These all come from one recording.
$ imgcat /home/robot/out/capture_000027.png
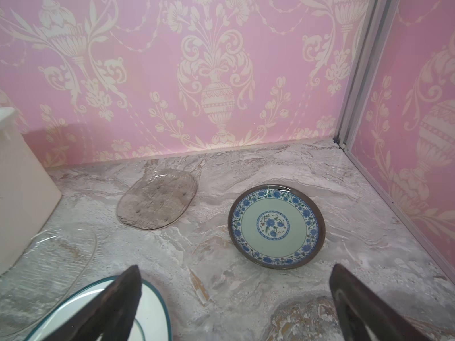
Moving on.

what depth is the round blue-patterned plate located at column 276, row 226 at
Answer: 12.4 inches
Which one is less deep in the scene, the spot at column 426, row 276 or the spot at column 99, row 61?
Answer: The spot at column 426, row 276
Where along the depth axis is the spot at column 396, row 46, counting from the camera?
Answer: 13.3 inches
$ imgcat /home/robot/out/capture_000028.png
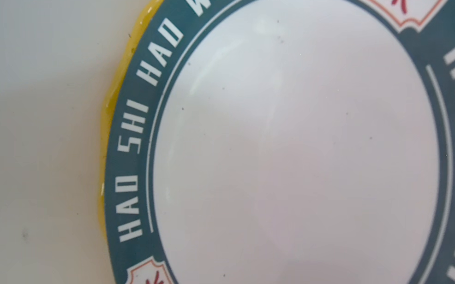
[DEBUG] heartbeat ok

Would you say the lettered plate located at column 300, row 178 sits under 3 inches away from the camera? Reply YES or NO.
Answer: NO
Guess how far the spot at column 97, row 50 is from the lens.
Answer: 7.6 inches
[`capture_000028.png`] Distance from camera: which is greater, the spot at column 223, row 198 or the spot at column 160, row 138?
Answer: The spot at column 160, row 138
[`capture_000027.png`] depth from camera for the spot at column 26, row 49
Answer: 15.5 inches
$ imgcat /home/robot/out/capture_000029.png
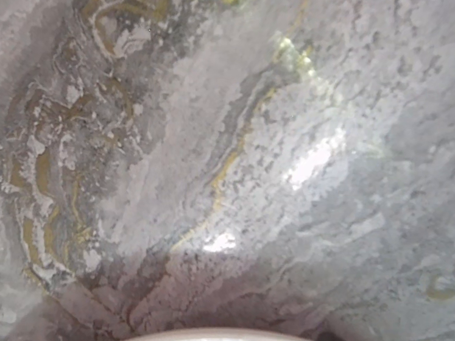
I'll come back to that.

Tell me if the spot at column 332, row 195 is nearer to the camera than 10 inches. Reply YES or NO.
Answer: YES
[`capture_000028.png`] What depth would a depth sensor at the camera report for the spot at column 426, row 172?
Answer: 3.4 inches
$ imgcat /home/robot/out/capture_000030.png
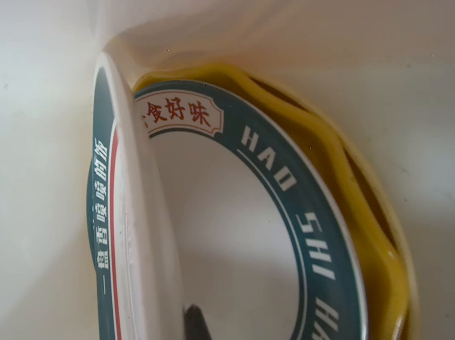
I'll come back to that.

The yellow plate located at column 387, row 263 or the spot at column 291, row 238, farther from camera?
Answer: The spot at column 291, row 238
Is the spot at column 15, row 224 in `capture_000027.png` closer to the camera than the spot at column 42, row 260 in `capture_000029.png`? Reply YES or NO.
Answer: NO
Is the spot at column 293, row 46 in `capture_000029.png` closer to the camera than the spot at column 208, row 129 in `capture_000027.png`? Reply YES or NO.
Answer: YES
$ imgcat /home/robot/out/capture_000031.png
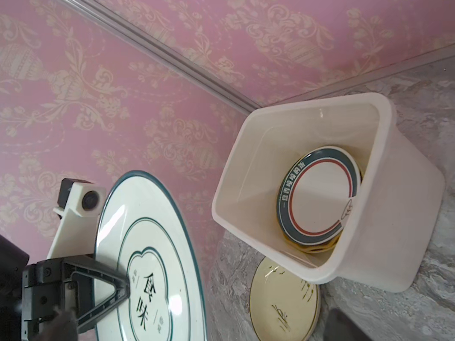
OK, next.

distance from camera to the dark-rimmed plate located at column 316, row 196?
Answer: 22.5 inches
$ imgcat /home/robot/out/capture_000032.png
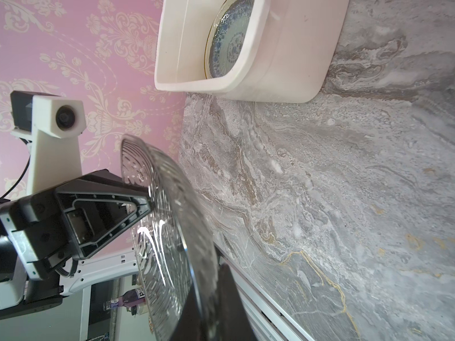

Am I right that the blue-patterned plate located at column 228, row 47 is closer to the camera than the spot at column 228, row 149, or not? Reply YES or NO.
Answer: YES
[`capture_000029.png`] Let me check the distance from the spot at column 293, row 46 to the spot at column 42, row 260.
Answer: 4.1 inches
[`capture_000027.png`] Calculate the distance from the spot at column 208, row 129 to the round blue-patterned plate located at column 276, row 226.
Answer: 11.6 inches
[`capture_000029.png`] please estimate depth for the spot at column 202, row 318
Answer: 6.3 inches
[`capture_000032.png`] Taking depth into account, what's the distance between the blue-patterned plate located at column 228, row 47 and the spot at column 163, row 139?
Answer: 18.0 inches
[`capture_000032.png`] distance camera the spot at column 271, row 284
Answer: 14.8 inches
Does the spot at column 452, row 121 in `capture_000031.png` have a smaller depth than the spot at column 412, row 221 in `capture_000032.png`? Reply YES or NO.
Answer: NO
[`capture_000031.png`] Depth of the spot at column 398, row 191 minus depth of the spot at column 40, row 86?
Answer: -12.2 inches
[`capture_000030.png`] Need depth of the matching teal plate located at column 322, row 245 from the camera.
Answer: 4.9 inches
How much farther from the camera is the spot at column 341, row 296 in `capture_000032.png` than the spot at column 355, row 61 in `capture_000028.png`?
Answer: 7.1 inches
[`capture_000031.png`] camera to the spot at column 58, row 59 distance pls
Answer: 27.8 inches
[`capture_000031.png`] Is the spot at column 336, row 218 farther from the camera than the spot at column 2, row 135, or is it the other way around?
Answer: The spot at column 2, row 135
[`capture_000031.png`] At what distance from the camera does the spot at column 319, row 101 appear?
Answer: 17.7 inches
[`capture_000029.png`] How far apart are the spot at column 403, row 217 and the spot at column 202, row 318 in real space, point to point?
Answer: 2.9 inches
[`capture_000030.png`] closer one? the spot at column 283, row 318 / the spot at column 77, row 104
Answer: The spot at column 283, row 318
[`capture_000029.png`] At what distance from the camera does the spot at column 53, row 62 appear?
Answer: 4.4 inches
